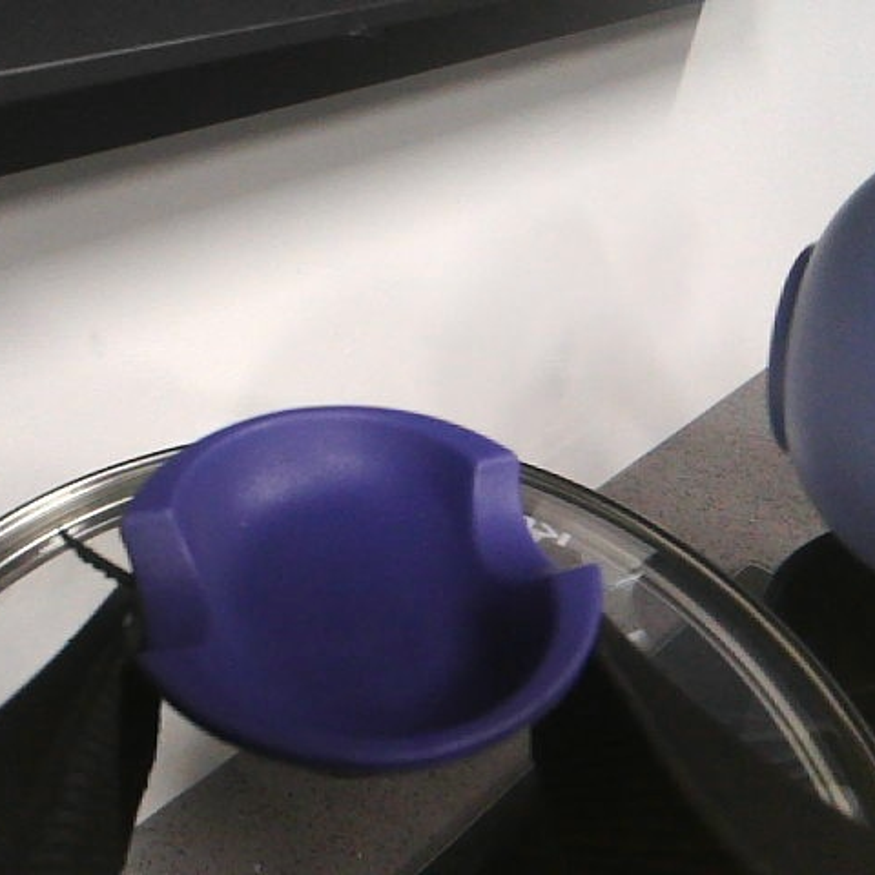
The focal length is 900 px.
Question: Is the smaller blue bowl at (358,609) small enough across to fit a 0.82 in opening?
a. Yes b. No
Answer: b

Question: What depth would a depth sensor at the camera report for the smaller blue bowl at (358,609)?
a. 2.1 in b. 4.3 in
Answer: b

